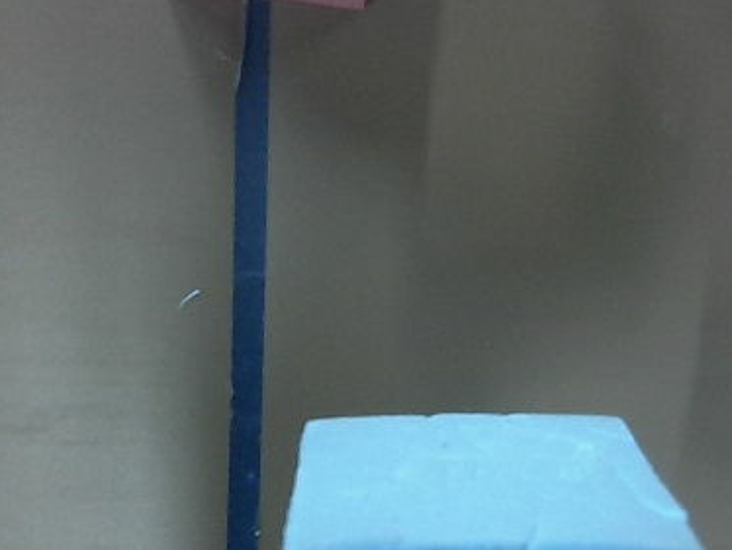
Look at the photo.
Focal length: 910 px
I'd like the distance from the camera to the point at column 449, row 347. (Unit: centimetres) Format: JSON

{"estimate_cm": 28.6}

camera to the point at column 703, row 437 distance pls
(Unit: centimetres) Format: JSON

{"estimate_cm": 29.2}

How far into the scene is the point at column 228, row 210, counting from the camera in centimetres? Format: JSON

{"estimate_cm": 27.9}

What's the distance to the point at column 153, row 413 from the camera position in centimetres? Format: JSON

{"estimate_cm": 28.6}

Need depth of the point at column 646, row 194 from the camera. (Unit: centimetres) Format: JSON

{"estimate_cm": 28.2}

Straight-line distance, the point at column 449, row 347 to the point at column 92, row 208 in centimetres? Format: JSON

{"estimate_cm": 11.7}

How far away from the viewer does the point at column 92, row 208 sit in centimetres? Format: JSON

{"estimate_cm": 27.8}

